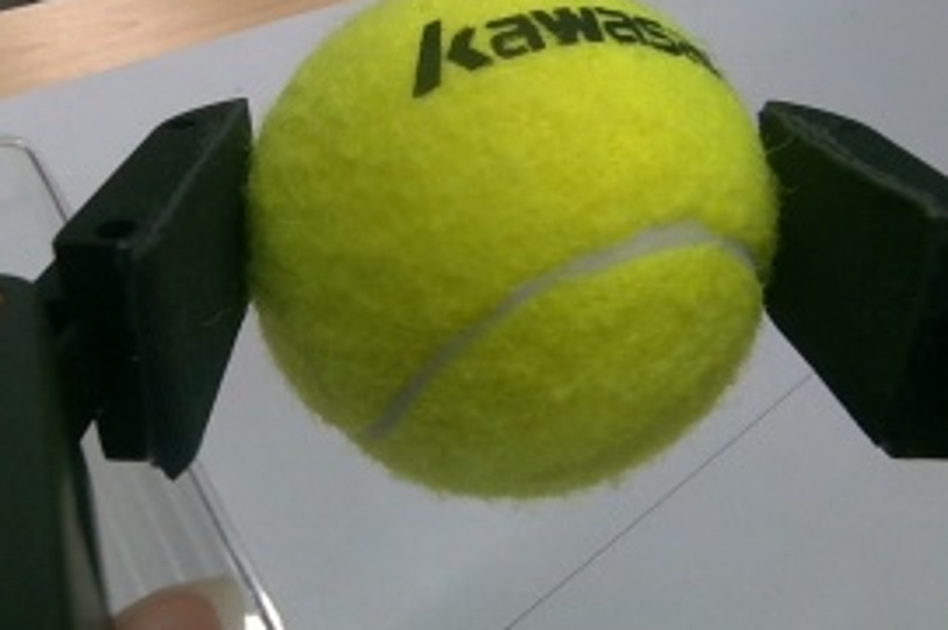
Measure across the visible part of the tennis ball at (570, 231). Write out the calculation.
Actual size ≈ 5.6 cm
Endpoints: (253, 231), (774, 231)
Size in the image = 774 - 253 = 521 px
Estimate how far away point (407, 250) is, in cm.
6.7
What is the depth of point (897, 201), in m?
0.078
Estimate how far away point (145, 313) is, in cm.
7.2
